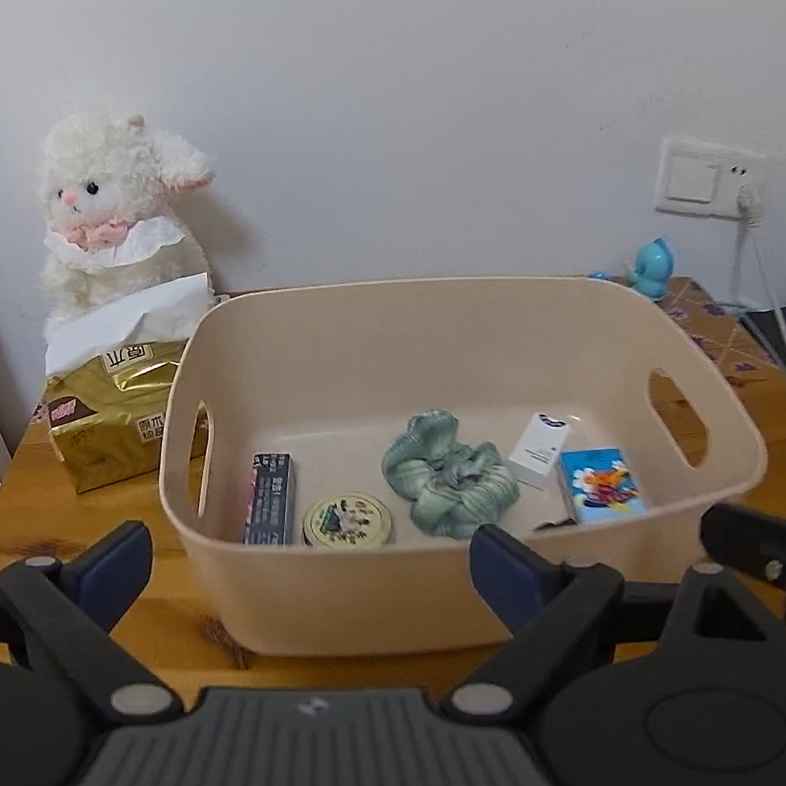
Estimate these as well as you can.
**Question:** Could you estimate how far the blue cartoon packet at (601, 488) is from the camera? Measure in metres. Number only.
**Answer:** 0.348

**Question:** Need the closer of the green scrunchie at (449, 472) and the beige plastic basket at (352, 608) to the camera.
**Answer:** beige plastic basket

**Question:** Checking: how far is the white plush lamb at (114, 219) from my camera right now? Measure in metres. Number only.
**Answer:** 0.458

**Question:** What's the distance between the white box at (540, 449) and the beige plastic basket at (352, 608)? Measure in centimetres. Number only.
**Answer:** 21.6

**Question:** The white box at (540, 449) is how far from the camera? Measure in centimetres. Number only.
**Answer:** 39.4

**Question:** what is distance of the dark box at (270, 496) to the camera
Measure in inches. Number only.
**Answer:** 14.3

